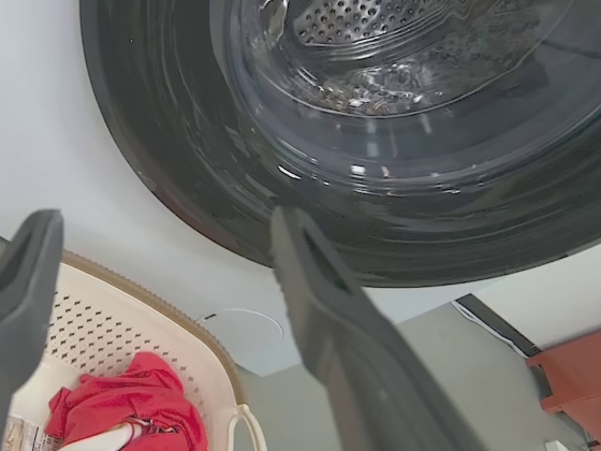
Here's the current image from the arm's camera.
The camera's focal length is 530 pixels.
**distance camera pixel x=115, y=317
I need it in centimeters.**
Estimated at 54 centimeters.

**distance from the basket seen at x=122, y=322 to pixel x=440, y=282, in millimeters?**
327 millimeters

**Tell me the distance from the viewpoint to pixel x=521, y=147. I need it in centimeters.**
About 52 centimeters.

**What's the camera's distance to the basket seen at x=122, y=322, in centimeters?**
The camera is 55 centimeters from the basket seen at x=122, y=322.

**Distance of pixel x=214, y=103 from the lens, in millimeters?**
The depth is 443 millimeters.

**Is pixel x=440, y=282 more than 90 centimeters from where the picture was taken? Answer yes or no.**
No

